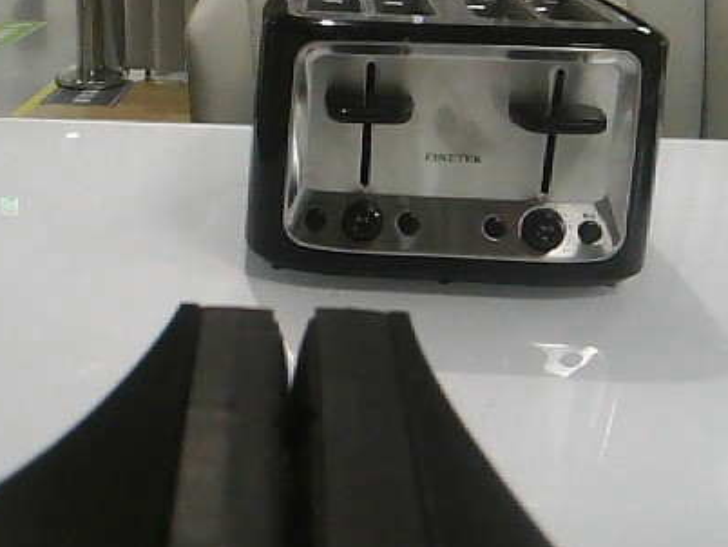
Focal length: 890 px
Estimate how far from the lens the point at (681, 422) is. Give it in m. I'd estimate 0.485 m.
Tell me the distance between the point at (406, 250) and the point at (622, 364). Give it in m. About 0.144 m, straight-line.
Please tell me the depth of the point at (701, 214) as seen from the camera. Give it in m. It's roughly 0.768 m from the lens.
